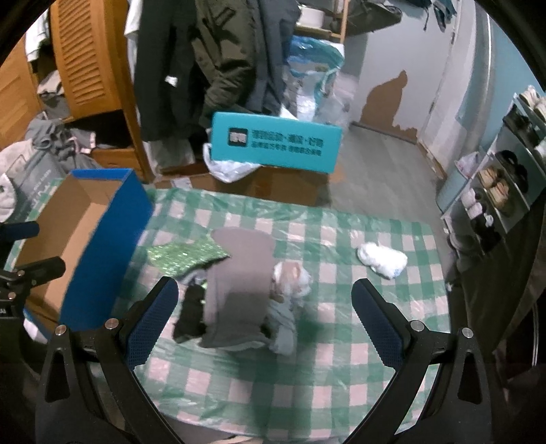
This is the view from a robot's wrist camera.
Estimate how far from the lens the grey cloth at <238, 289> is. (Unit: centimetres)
About 26.9 cm.
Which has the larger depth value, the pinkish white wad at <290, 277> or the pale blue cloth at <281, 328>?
Probably the pinkish white wad.
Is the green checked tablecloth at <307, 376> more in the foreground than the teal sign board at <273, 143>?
Yes.
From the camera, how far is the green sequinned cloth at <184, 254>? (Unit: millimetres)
About 268 mm.
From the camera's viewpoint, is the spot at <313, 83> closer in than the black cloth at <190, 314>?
No.
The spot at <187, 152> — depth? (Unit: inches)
33.9 in.
